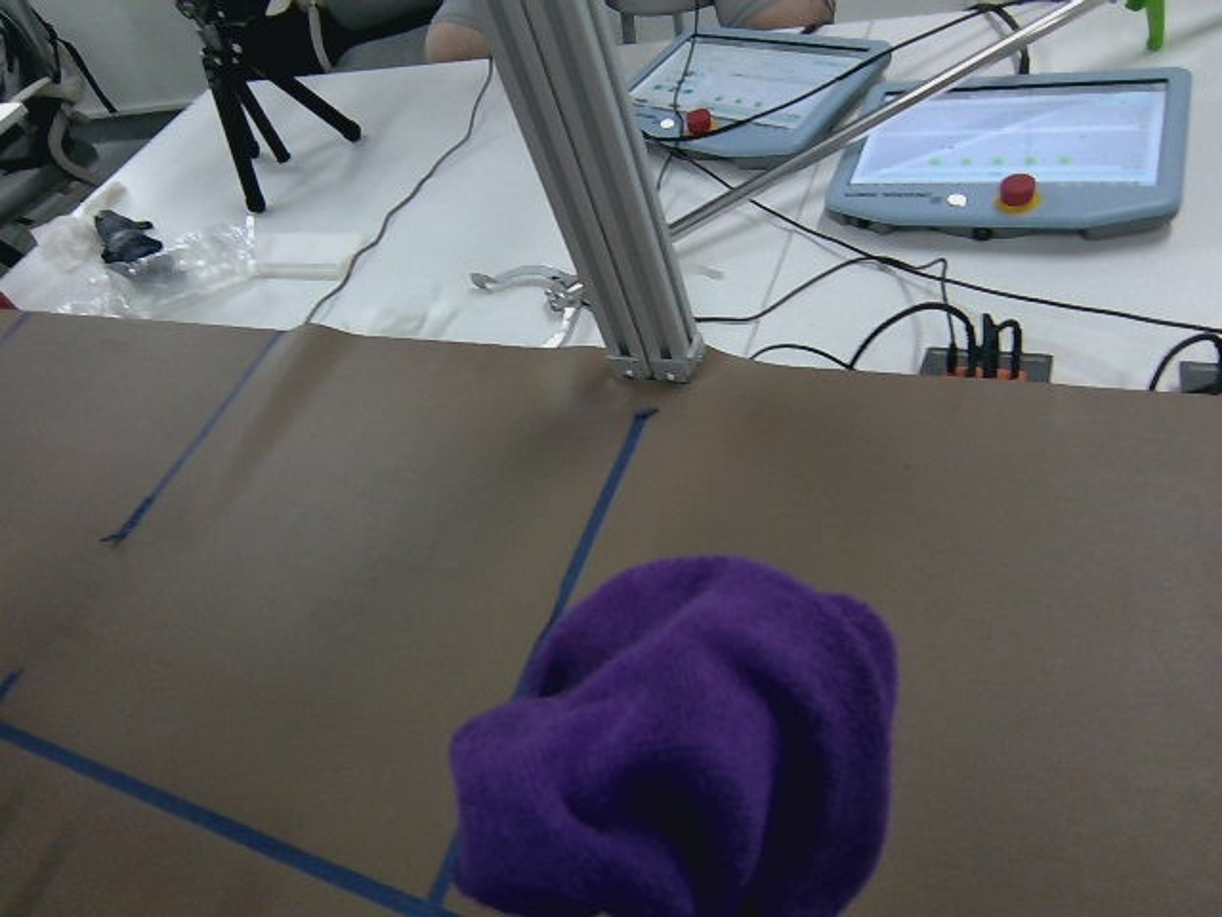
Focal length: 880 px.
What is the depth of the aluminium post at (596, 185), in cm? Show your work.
Physical size ~ 6.6 cm
Opposite edges: (548, 201), (648, 169)
Size in pixels = sqrt((648 - 548)**2 + (201 - 169)**2) = 105 px
Depth = focal length * physical size / size in pixels = 880 * 6.6 / 105 = 55.3 cm
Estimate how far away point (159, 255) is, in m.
1.16
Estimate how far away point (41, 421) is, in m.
0.86
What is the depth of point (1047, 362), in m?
0.66
